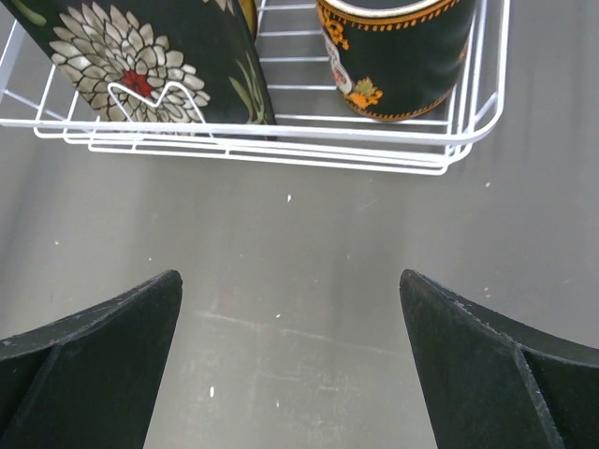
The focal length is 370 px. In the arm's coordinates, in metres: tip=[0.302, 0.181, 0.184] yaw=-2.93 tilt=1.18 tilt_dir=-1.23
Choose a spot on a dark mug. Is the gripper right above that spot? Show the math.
Dark mug: at (396, 51)
Going straight down, the gripper lands at: (353, 307)
Error right in the picture: about 0.051 m
Error up in the picture: about 0.148 m
Picture right, in the arm's axes = (cos(yaw), sin(yaw)) = (cos(-2.93), sin(-2.93)) = (-0.978, -0.210)
Picture up, in the arm's axes = (-sin(yaw), cos(yaw)) = (0.210, -0.978)
Move = error right * picture right + error up * picture up = 0.051 * (-0.978, -0.210) + 0.148 * (0.210, -0.978) = (-0.019, -0.155) m
Goal = tip + move = (0.302, 0.181) + (-0.019, -0.155) = (0.283, 0.026) m
Length of the move = sqrt((-0.019)^2 + (-0.155)^2) = 0.156 m
Lined up (within 0.02 m)? 0.156 >= 0.02, so no
